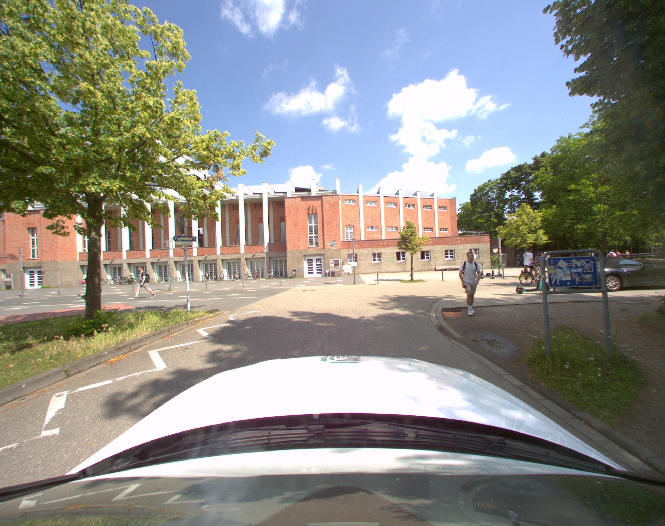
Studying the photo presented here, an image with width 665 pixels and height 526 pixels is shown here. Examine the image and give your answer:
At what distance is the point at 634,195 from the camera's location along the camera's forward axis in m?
4.89

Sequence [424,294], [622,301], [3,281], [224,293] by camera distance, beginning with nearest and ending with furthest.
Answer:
[622,301] < [424,294] < [224,293] < [3,281]

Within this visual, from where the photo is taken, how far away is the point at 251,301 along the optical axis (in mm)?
10673

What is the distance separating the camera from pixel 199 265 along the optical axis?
3060cm

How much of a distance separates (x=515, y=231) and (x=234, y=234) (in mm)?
30285

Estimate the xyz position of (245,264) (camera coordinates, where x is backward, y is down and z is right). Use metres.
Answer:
(-30.20, 0.32, -11.07)

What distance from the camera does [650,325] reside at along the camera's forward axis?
4.71 m

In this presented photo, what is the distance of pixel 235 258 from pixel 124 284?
1339 centimetres

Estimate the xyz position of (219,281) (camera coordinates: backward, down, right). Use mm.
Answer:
(-28525, 2220, -13528)

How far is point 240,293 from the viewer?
14.9 meters

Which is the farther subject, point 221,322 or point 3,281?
point 3,281

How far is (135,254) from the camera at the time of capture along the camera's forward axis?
30397mm

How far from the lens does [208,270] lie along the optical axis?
3094 cm

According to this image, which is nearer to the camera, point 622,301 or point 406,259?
point 622,301

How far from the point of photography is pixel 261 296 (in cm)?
1229

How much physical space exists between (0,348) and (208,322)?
350 centimetres

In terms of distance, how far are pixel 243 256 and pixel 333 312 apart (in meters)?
25.3

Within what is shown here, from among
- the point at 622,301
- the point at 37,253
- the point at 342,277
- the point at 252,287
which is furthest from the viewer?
the point at 37,253

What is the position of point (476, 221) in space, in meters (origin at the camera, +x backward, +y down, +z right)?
(-42.61, -6.79, 23.90)

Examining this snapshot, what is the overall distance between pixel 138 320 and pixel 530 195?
48280mm

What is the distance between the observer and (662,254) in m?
4.78

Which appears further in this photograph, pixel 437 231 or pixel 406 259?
pixel 437 231

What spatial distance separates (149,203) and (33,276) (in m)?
36.6
